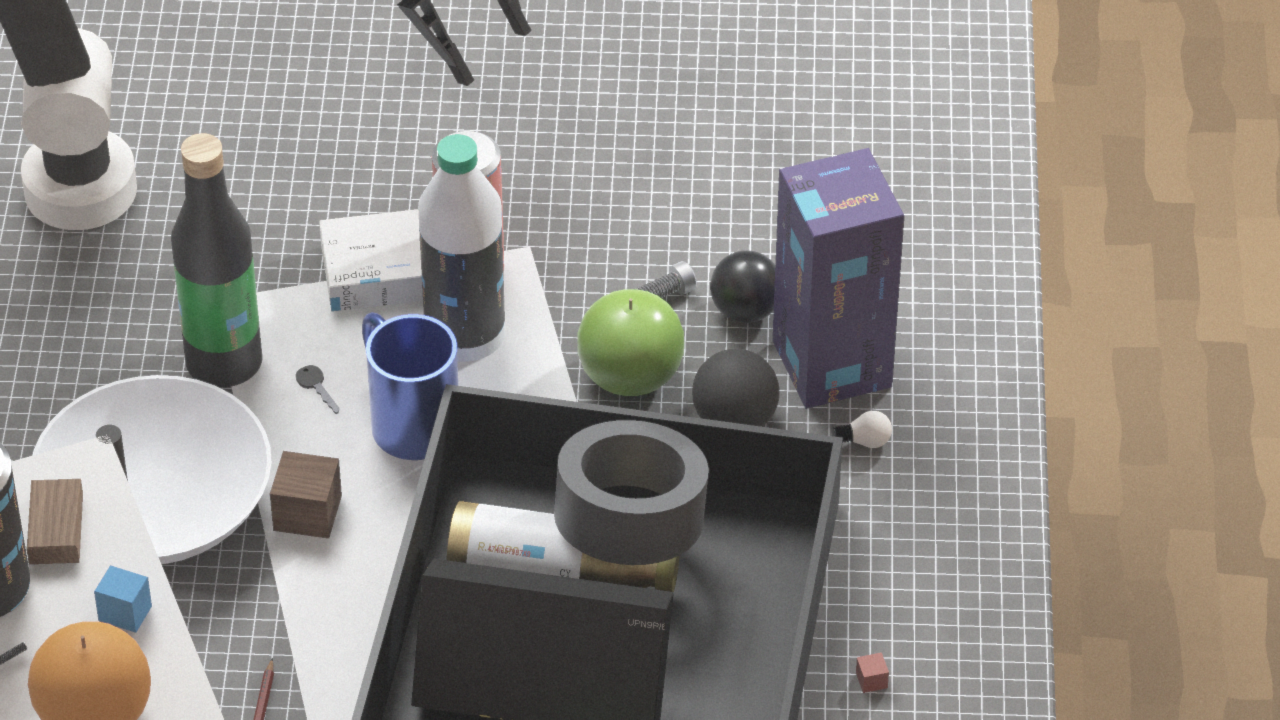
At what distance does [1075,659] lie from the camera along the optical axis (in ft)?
13.495

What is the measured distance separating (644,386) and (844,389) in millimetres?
156

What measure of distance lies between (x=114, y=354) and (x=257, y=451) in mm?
187

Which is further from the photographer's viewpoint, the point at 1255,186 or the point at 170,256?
the point at 1255,186

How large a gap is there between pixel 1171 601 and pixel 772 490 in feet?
3.694

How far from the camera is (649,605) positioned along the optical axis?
2936mm

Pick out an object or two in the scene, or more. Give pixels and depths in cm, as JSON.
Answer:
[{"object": "bowl", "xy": [176, 455], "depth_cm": 316.2}, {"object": "block", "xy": [305, 494], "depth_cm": 308.7}]

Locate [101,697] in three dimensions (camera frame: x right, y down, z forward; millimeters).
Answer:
(-333, 209, 2580)

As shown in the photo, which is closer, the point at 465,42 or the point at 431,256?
the point at 431,256

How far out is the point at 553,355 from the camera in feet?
10.629

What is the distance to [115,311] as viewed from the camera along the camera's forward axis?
3272 millimetres

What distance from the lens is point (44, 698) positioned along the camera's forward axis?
258.8 cm

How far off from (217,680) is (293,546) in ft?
0.440

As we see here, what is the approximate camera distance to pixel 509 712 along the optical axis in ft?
9.745

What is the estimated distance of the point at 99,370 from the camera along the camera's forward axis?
10.597ft

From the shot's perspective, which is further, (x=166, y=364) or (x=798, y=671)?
(x=166, y=364)

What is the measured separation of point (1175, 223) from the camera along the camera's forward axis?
177.80 inches

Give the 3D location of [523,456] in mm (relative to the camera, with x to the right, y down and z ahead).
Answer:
(-88, 73, 3155)
